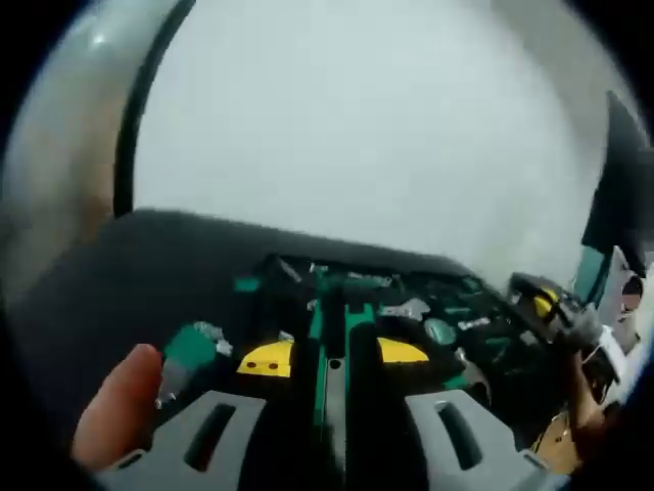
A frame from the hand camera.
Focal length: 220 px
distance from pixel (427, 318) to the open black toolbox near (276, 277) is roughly 9.4 inches
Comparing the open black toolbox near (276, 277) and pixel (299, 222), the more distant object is pixel (299, 222).
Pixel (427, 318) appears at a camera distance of 11.8 inches.
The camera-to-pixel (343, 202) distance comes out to 25.2 inches.
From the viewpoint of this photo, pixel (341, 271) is 15.4 inches away.
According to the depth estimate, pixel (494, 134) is 25.4 inches from the camera.
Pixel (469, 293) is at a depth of 17.5 inches.
